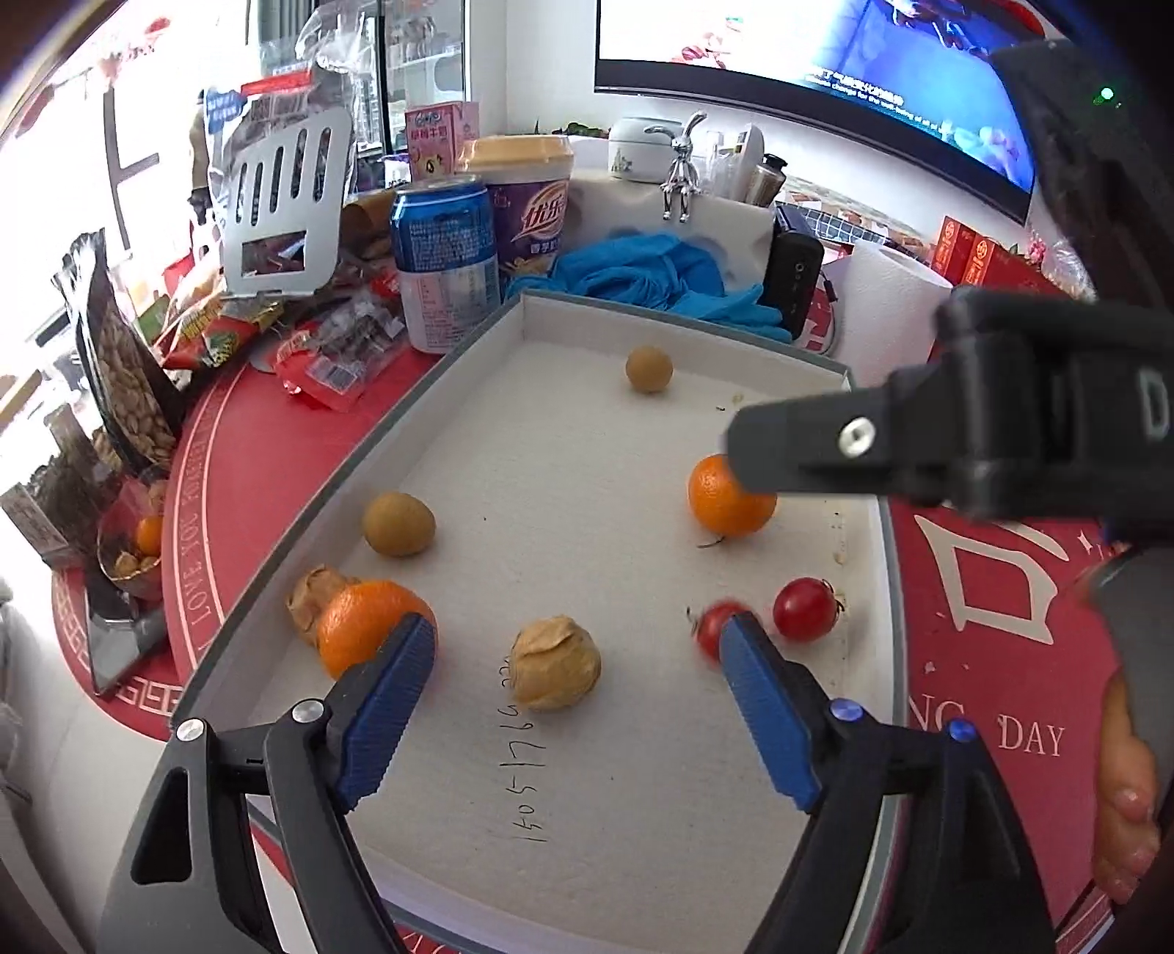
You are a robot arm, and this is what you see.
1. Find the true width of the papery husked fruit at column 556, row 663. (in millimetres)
The papery husked fruit at column 556, row 663: about 27 mm.
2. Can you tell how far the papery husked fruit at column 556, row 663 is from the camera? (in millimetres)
Close to 118 mm.
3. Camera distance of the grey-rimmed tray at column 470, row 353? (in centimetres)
Around 22.2 cm.
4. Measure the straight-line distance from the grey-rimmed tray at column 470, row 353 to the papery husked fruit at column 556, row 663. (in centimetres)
Around 16.8 cm.
